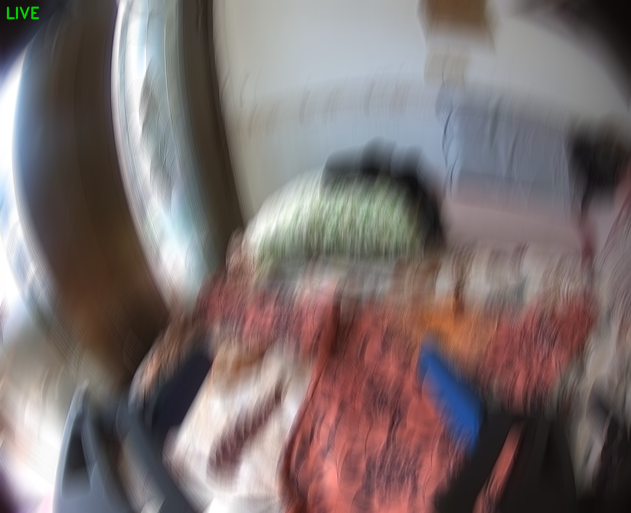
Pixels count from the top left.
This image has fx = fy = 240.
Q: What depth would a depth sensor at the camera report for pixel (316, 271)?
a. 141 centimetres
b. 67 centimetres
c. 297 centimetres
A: b
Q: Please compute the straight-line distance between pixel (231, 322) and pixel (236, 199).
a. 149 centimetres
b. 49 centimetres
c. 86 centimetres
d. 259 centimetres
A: c
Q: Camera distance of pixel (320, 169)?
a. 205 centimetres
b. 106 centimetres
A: b
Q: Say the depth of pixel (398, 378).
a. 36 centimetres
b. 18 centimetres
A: a
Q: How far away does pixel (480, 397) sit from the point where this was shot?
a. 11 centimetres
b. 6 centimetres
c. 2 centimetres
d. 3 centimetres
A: b
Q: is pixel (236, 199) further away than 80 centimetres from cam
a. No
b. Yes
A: b
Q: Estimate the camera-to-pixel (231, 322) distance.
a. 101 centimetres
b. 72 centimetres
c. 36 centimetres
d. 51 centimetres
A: d
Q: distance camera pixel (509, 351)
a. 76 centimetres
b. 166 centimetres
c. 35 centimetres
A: c
